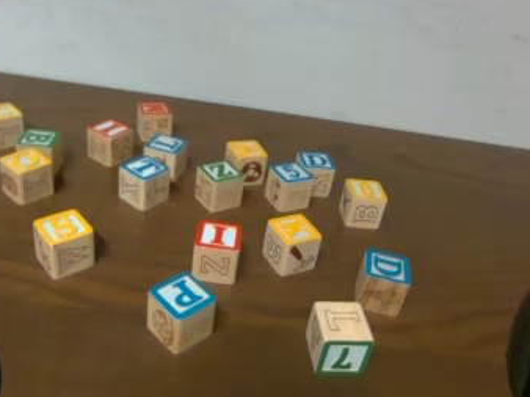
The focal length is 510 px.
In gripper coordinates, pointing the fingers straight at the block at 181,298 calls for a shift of 1.6 in left and 4.3 in down.
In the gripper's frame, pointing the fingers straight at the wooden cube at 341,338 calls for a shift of 2.0 in right and 4.9 in down.
